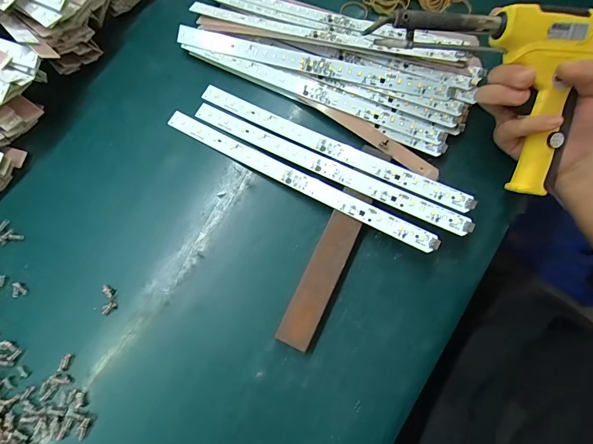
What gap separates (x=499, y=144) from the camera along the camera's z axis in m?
0.337

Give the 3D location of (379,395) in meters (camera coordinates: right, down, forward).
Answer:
(0.070, 0.147, 0.297)

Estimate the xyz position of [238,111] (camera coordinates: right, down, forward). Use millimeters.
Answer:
(-61, -115, 366)

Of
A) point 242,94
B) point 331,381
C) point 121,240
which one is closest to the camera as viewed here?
point 331,381

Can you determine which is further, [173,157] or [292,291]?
[173,157]

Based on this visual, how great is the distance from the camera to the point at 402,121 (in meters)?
0.349

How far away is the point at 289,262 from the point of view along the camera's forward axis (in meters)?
0.326

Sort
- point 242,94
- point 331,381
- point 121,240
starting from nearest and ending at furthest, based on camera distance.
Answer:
point 331,381
point 121,240
point 242,94

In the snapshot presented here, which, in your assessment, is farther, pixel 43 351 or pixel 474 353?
pixel 474 353

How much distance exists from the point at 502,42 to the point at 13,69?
1.371 ft

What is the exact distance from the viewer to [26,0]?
1.065 feet

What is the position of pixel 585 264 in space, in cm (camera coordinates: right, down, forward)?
(75.3, 11.2, 91.3)

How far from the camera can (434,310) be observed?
313 millimetres

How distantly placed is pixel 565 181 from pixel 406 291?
0.613ft

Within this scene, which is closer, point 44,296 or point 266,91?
point 44,296

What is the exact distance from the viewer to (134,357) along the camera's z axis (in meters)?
0.305

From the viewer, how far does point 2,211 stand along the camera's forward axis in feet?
1.114

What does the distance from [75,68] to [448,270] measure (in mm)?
432

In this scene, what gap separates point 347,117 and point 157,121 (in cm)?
19.8

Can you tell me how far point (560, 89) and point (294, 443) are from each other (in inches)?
14.31

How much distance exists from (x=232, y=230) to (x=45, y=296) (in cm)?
17.7

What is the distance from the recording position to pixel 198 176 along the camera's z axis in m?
0.351

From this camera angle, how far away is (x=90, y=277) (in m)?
0.324
